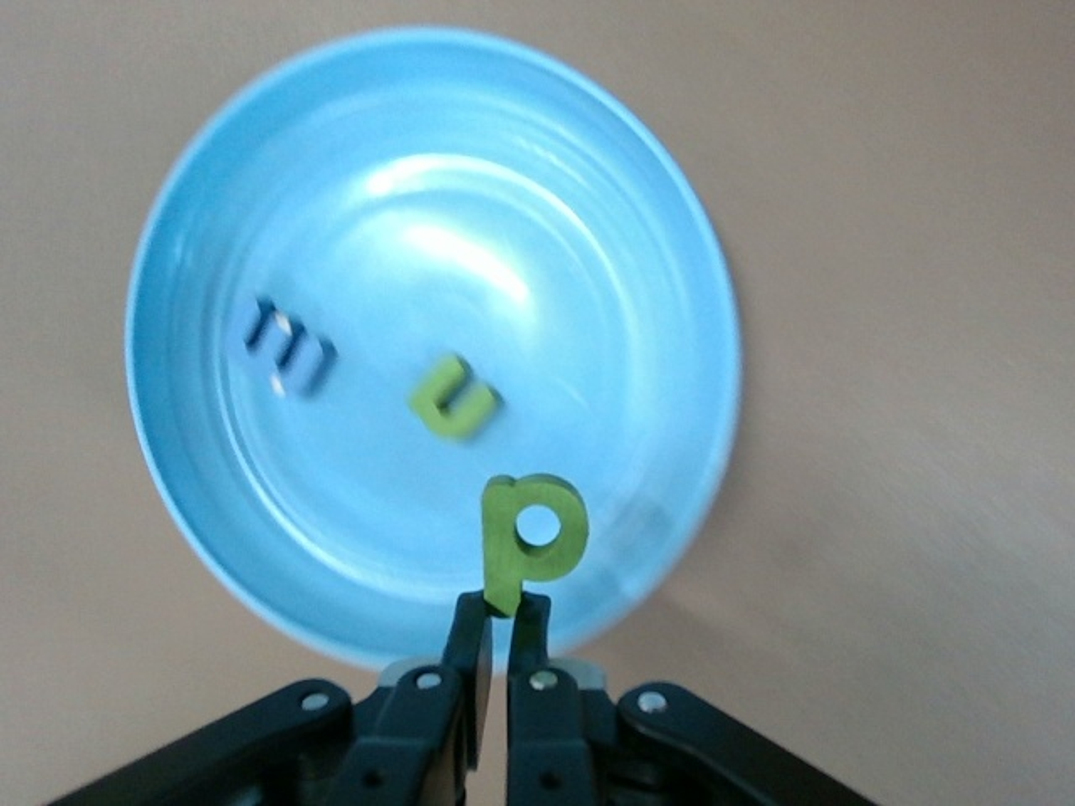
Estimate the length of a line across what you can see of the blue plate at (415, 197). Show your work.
Actual span ≈ 19.7 cm
Opposite edges: (129, 366), (737, 321)
Span in the image = √((737 - 129)² + (366 - 321)²) = 610 px
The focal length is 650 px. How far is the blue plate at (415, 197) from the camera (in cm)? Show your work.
Distance from the camera = focal length × actual span / span in the image = 650 × 19.7 / 610 = 21.0 cm
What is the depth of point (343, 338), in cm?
22.7
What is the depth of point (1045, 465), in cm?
19.8
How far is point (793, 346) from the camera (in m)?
0.207
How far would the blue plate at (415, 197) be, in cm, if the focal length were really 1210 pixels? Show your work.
Distance from the camera = focal length × actual span / span in the image = 1210 × 19.7 / 610 = 39.1 cm
